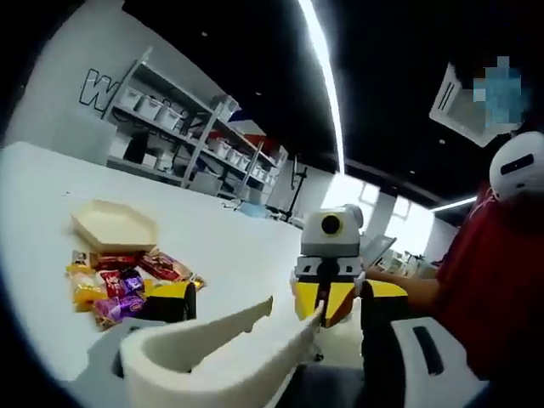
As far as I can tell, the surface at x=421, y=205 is 4.27 m from the camera.
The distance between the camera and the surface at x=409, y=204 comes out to 4.45 m.
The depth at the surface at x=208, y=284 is 0.28 m.
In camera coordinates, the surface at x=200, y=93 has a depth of 2.51 m.
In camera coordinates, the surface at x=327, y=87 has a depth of 1.90 m.
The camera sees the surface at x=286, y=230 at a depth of 1.33 m.
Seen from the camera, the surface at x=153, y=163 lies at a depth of 2.03 m.
